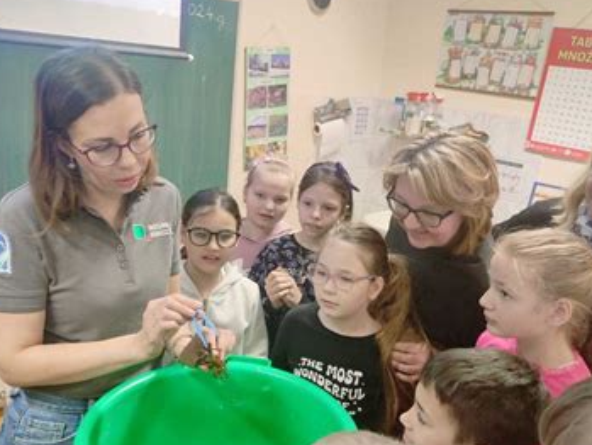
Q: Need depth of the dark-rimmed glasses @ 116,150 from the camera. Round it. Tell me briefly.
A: From where the picture was taken, the dark-rimmed glasses @ 116,150 is about 1.3 m away.
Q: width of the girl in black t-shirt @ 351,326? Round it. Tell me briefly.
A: The girl in black t-shirt @ 351,326 is roughly 0.3 m across.
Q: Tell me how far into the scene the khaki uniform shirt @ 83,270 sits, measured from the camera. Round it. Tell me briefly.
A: The khaki uniform shirt @ 83,270 lies at roughly 1.3 m from the camera.
